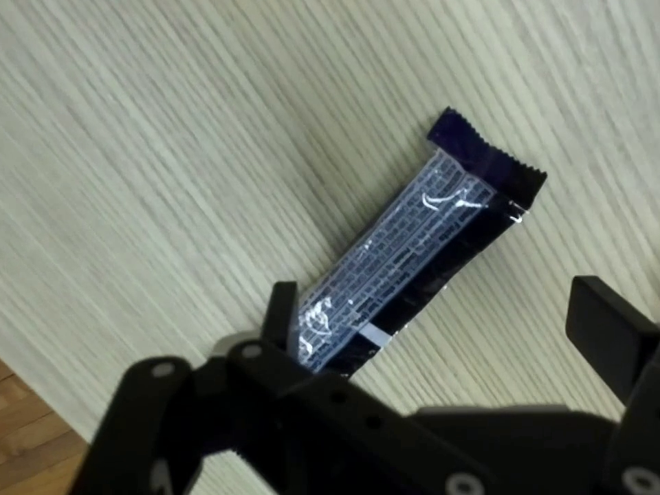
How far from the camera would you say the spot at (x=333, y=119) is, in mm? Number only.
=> 180
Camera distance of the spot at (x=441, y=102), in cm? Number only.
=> 17.7
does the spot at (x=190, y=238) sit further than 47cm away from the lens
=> nope
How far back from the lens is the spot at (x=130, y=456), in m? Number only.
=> 0.083
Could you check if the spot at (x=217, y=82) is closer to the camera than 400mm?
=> yep
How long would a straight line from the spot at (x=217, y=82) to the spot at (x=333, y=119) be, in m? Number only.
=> 0.043
